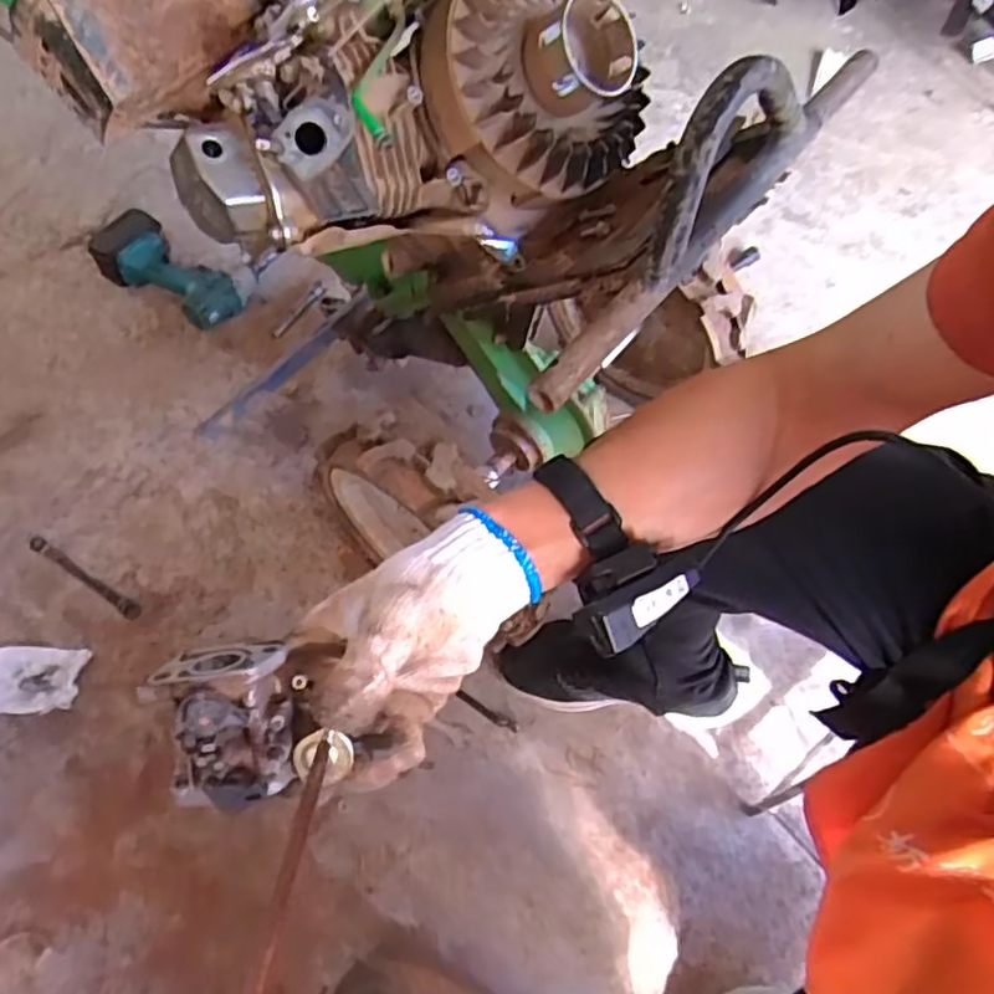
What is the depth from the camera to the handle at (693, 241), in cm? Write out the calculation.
Edge pixels: (862, 50), (543, 410)
Actual size across the line of sight: about 30.2 cm
Size in the image = sqrt((862 - 543)^2 + (410 - 50)^2) = 481 px
Focal length: about 740 px
Depth = focal length * actual size / size in the image = 740 * 30.2 / 481 = 46.5 cm
